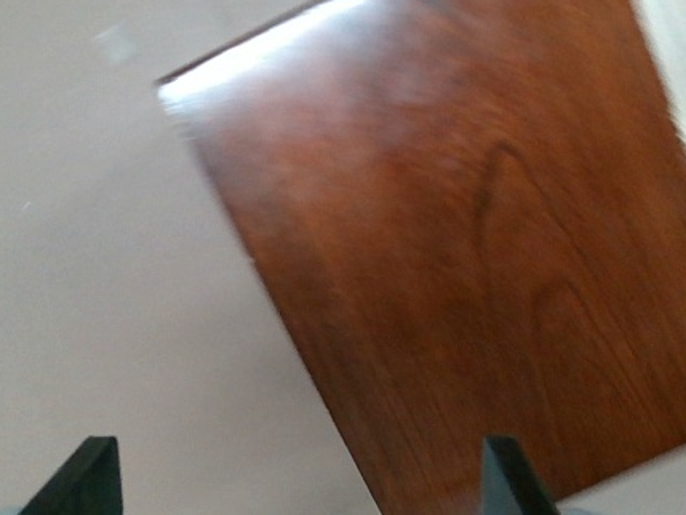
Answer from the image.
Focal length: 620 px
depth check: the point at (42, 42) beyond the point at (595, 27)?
yes
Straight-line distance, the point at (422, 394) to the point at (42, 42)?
The point at (422, 394) and the point at (42, 42) are 433 mm apart.
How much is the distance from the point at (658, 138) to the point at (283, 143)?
A straight line from the point at (658, 138) to the point at (283, 143) would be 212 mm long.
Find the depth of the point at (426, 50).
The point at (426, 50) has a depth from the camera of 339 mm.
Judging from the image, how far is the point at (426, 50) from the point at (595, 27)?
In the real scene, the point at (426, 50) and the point at (595, 27) are separated by 94 mm, point to point.
